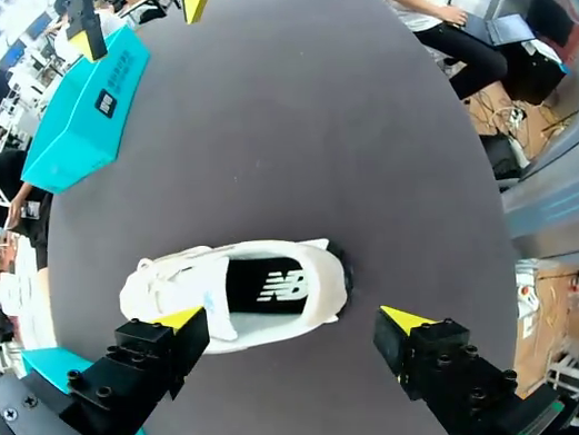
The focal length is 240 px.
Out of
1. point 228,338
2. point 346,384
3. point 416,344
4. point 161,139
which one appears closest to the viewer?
point 416,344

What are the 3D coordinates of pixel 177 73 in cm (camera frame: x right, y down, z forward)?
(-24.4, -31.2, 39.9)

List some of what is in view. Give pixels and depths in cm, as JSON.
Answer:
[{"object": "sneaker", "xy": [240, 288], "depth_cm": 23.2}]

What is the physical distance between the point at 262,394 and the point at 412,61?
0.575 m

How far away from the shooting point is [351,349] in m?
0.236

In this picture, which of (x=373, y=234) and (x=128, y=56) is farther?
(x=128, y=56)

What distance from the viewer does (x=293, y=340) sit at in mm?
249

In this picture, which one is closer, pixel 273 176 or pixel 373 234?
pixel 373 234

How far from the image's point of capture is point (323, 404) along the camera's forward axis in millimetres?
222

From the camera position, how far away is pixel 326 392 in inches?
8.92

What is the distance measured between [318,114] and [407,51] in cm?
24.5

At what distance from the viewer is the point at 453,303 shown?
0.740ft

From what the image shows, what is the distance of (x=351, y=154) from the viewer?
0.954 feet

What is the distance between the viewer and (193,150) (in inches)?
13.14

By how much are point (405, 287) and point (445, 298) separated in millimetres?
59

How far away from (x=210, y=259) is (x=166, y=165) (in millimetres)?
237

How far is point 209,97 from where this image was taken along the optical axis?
0.358 metres

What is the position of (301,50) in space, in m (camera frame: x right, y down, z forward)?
(0.021, -0.307, 0.354)
